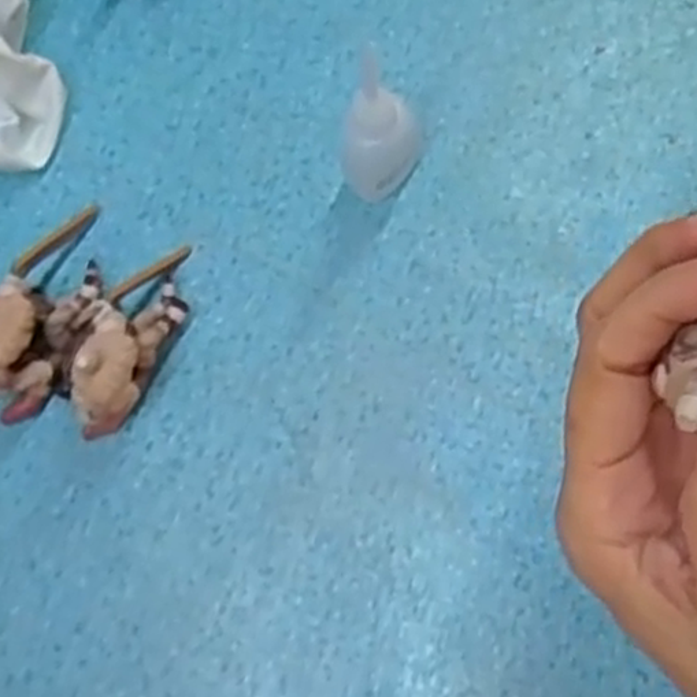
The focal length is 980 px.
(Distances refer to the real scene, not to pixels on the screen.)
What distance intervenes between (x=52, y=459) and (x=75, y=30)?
0.593 feet

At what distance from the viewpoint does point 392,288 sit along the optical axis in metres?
0.392

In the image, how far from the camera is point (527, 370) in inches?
14.99

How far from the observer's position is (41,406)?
397 mm

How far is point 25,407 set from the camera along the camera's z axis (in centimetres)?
39.6

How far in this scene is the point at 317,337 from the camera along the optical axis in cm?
39.0

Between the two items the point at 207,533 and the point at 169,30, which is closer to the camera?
the point at 207,533

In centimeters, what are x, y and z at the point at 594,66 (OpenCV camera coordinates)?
(10.6, -12.2, 40.5)

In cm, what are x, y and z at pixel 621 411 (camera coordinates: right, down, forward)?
(5.6, 1.3, 20.2)

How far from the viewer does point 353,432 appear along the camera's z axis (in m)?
0.383

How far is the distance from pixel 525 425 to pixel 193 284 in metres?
0.142

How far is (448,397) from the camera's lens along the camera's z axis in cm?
38.1

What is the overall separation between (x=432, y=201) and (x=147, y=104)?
12.7cm

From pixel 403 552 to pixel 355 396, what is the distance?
59 mm

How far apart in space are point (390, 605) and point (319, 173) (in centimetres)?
16.9

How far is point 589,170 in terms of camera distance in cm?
39.8

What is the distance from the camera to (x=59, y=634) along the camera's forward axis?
38.3cm

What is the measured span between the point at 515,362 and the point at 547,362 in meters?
0.012

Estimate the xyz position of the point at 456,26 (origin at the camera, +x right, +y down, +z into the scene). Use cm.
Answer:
(4.7, -14.1, 41.5)
